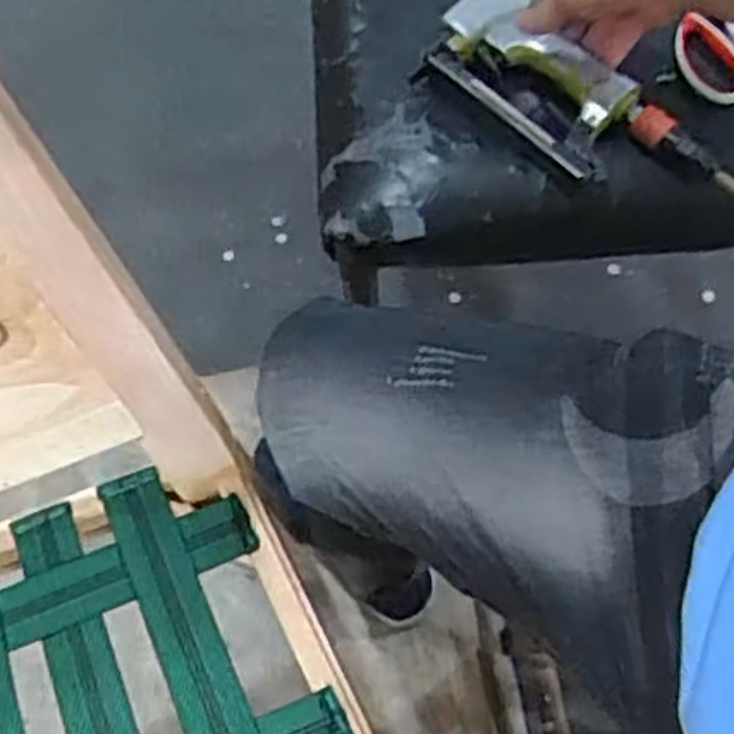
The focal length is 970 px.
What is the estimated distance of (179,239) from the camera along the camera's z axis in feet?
4.403

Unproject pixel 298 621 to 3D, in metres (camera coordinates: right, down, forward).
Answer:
(-0.048, 0.179, 0.691)

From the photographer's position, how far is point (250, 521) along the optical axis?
0.718 meters

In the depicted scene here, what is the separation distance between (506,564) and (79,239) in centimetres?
30.6

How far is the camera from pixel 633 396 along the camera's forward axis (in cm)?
54.4

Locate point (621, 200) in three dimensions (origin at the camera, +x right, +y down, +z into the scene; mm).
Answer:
(204, -133, 761)

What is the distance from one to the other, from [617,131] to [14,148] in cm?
47.3

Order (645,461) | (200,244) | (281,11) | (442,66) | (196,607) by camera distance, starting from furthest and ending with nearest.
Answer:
(281,11) > (200,244) > (442,66) > (196,607) > (645,461)

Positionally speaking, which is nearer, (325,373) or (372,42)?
(325,373)

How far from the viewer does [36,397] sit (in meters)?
0.594

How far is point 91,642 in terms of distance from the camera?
27.28 inches

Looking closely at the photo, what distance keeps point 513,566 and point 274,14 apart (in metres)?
1.254

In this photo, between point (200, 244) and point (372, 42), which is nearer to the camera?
point (372, 42)

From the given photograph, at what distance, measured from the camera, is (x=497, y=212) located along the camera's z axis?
771 mm

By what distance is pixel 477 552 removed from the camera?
1.927 ft

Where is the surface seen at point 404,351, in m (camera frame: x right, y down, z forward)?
(0.024, -0.010, 0.614)

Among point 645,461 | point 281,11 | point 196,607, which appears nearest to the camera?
point 645,461

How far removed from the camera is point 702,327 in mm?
1190

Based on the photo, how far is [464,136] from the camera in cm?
78.2

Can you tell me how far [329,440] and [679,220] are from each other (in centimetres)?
35.9

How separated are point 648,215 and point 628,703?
39.5 cm

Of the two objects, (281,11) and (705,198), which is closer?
(705,198)

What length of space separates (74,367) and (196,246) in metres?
0.789
